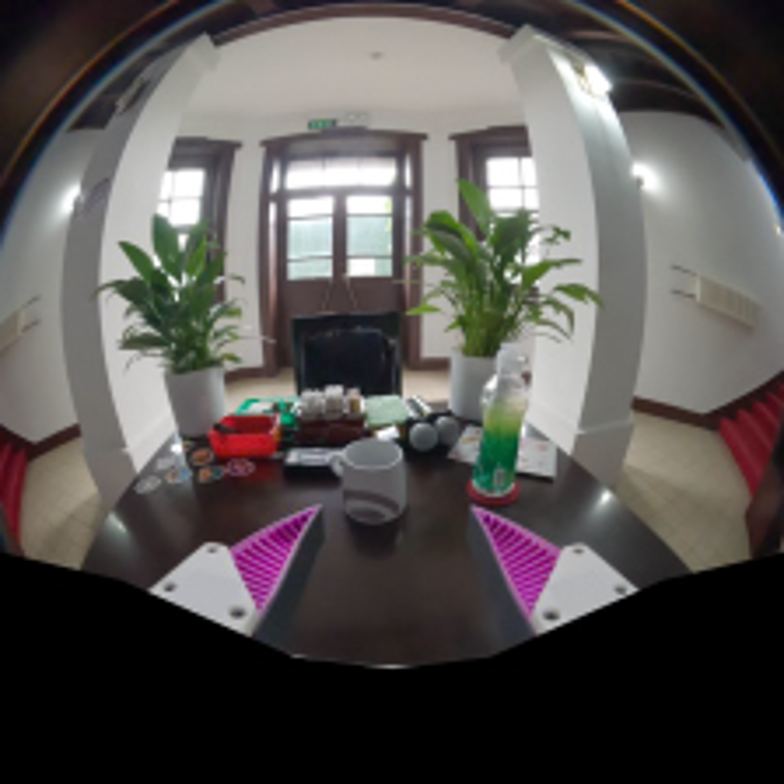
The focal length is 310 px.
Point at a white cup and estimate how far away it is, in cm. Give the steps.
Location: (372, 481)
Edges: (341, 481), (404, 481)
Apparent size = 404 - 341 = 63 px
Real size ≈ 8.4 cm
Depth = focal length · real size / apparent size = 310 · 8.4 / 63 = 41.3 cm
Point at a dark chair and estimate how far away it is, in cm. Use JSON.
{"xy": [348, 355], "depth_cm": 108.0}
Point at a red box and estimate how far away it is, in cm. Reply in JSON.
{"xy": [246, 439], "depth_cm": 53.2}
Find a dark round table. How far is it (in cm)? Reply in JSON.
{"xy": [386, 579], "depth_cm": 30.6}
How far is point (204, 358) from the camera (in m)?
0.628
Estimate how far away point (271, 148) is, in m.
2.482
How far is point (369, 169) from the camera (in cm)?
305.8
